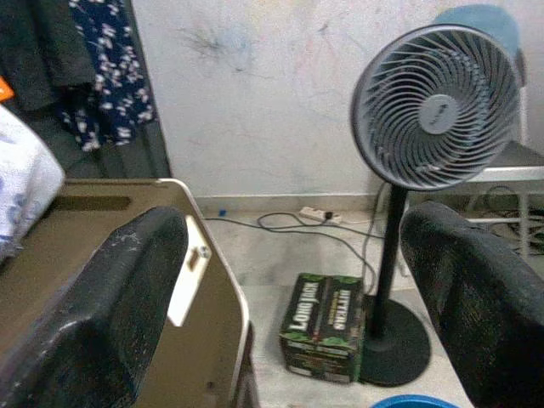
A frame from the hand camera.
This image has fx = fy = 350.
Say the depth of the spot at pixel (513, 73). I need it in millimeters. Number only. 531
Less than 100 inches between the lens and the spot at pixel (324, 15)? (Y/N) Y
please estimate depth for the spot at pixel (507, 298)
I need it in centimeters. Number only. 6.0
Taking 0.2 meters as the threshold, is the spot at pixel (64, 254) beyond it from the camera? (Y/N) Y
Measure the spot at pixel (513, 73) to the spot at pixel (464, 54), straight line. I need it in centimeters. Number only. 8.1
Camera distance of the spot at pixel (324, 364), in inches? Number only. 33.7
